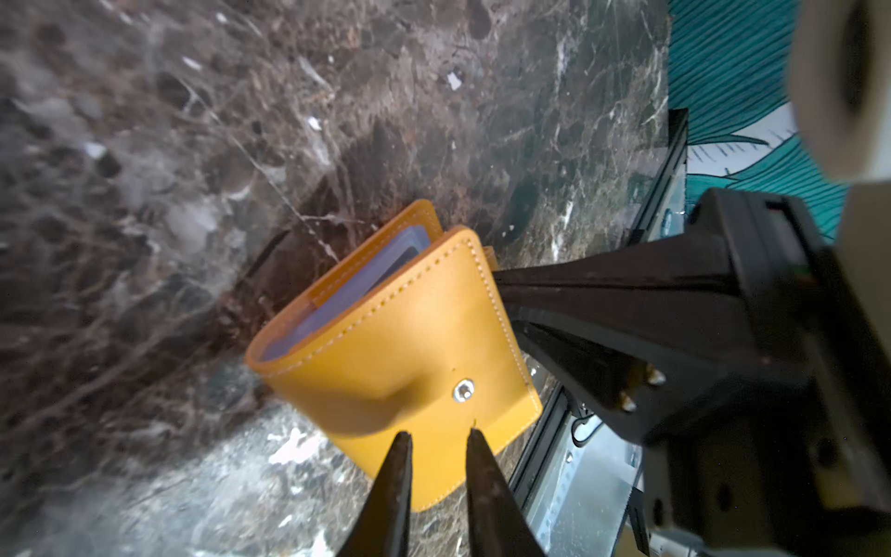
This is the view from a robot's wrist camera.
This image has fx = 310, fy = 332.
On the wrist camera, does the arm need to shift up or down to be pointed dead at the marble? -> Up.
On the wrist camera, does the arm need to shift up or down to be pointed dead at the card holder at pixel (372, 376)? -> Up.
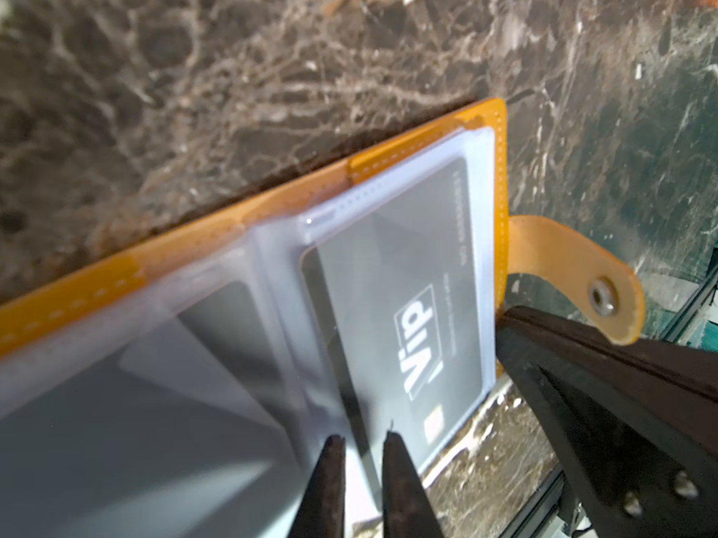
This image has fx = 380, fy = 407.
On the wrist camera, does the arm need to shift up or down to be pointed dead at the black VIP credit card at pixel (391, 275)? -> Up.
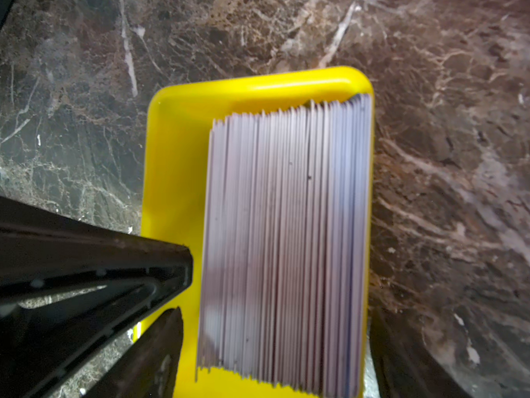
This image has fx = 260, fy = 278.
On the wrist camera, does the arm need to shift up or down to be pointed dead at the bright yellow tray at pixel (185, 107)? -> Up.
